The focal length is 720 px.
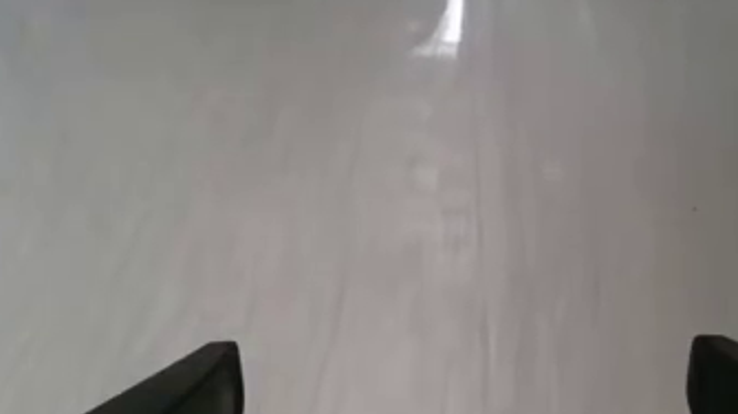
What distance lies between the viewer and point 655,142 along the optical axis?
0.310 m

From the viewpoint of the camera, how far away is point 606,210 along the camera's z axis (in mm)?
288

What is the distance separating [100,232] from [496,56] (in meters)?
0.187

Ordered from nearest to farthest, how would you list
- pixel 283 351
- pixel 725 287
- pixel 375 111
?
pixel 283 351
pixel 725 287
pixel 375 111

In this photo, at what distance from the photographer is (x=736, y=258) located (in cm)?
28.0

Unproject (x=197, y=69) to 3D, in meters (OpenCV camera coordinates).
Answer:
(-0.072, -0.058, 0.310)

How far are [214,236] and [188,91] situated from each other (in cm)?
7.2

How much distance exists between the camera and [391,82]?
315 mm

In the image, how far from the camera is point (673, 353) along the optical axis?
254 millimetres

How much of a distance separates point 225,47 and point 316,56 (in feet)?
0.128

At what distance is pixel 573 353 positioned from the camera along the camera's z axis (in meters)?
0.252

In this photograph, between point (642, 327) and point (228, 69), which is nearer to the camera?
point (642, 327)

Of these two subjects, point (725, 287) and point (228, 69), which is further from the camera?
point (228, 69)

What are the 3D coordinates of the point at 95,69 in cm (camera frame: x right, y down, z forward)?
(-11.3, -5.7, 30.6)

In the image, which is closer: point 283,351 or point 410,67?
point 283,351

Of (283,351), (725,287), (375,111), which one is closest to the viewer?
(283,351)

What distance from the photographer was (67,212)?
26.7cm

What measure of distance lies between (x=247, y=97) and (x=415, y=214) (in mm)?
87

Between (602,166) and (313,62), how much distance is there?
0.132 m

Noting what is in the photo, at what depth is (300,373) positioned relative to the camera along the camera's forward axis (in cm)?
24.0

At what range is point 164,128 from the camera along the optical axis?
29.1 cm

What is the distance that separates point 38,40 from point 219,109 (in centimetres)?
8.4

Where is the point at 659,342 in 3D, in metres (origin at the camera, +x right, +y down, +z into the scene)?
(0.108, 0.050, 0.257)
